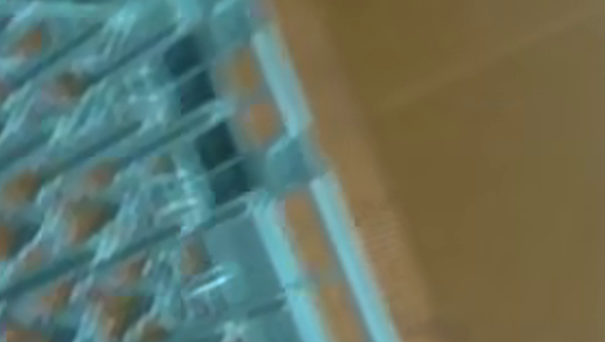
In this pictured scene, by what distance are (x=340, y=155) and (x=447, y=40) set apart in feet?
0.449

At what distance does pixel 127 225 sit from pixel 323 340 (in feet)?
0.430

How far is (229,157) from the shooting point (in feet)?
1.424

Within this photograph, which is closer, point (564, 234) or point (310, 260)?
point (310, 260)

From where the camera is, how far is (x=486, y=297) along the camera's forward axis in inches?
24.43

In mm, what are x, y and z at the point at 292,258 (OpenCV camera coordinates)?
(-6, 51, 423)

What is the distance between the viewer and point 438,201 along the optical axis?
2.075 feet

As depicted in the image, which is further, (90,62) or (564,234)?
(564,234)

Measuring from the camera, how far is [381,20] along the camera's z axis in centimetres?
63.8

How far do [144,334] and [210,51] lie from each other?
0.170 m

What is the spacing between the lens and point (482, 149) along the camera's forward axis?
0.604m

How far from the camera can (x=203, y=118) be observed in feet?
1.435

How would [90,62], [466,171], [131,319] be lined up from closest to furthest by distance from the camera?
[131,319] → [90,62] → [466,171]

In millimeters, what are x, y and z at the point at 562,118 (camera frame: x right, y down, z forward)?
(210, -43, 565)

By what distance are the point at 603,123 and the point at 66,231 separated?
1.337 feet

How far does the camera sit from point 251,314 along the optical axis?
43.0 cm

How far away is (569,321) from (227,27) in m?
0.374

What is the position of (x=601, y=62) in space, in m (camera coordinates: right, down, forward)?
(0.234, -0.085, 0.542)

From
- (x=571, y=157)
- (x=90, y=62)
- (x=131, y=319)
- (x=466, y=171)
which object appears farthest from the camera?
(x=466, y=171)

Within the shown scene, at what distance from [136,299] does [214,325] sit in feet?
0.174

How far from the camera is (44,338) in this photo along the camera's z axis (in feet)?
1.099

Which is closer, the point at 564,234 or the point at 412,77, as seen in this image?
the point at 564,234

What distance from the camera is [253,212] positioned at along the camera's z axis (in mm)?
432
